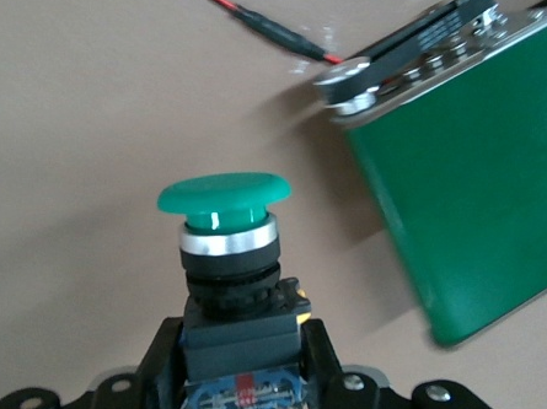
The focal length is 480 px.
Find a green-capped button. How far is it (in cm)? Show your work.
Position in the image: (220, 204)
Edges: (166, 212), (289, 194)
Apparent span = √((289 − 166)² + (212 − 194)²) = 124 px
Real span ≈ 3.6 cm
Depth = focal length × real span ÷ apparent span = 480 × 3.6 ÷ 124 = 13.9 cm
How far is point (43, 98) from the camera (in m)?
0.253
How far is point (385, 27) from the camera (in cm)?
29.4
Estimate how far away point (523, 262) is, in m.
0.278
